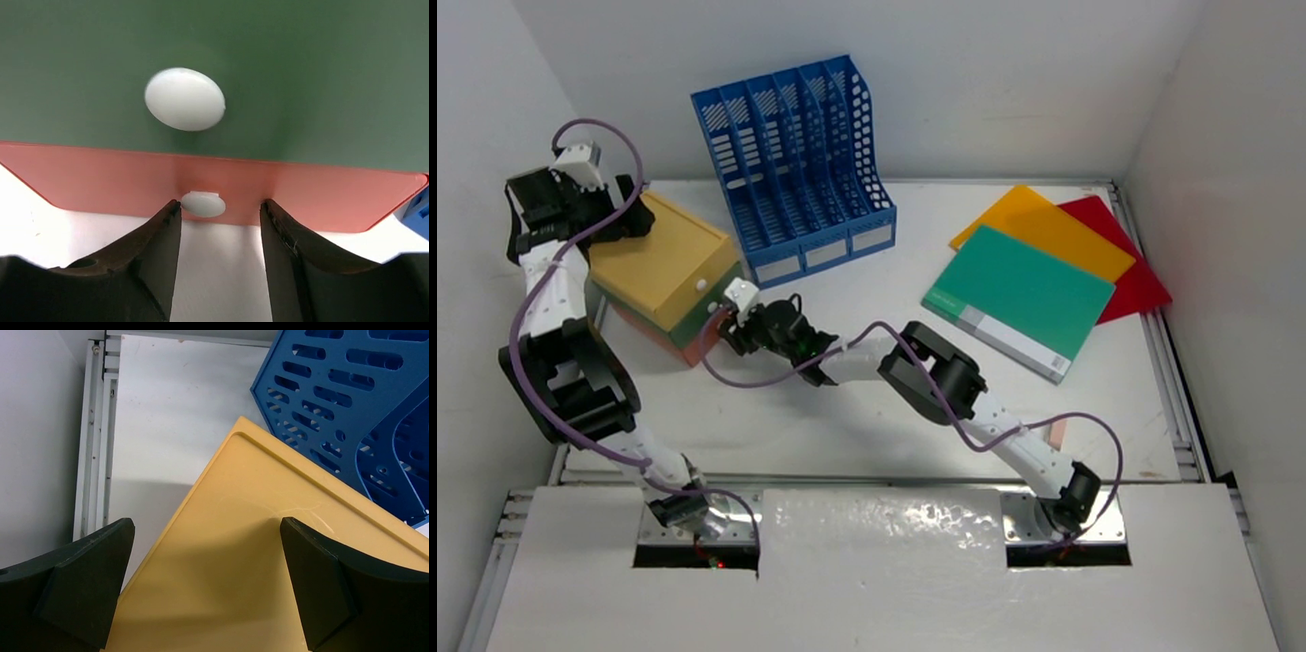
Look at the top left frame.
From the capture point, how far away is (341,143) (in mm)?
99

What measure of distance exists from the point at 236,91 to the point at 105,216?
0.133 metres

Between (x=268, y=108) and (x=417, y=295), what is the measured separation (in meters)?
0.064

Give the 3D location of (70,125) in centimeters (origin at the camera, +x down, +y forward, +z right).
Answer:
(-1.2, 10.6, -5.0)

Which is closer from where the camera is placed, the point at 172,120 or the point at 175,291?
the point at 172,120

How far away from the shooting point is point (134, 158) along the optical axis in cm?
12.1

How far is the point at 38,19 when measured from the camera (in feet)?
0.234

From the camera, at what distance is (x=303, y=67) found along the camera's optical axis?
7.4 cm

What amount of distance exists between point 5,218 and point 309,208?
0.578 feet

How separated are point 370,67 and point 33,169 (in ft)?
0.456

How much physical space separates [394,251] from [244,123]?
0.135 metres

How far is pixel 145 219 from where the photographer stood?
18.2cm

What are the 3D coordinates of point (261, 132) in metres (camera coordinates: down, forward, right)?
(-0.010, 0.098, 0.016)

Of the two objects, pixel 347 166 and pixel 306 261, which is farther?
pixel 347 166

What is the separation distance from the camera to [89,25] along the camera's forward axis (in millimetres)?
71

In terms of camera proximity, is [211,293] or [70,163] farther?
[211,293]

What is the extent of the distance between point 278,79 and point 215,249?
11.8cm

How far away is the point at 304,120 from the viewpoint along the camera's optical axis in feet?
0.300

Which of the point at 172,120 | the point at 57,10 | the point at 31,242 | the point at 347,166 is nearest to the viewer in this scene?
the point at 57,10

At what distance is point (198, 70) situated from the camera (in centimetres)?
7.8

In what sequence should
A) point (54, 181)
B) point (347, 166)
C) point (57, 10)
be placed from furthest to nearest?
point (54, 181) > point (347, 166) > point (57, 10)

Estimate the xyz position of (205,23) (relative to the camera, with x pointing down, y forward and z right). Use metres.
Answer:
(-0.031, 0.067, -0.002)

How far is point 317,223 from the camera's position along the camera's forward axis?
16.2 centimetres
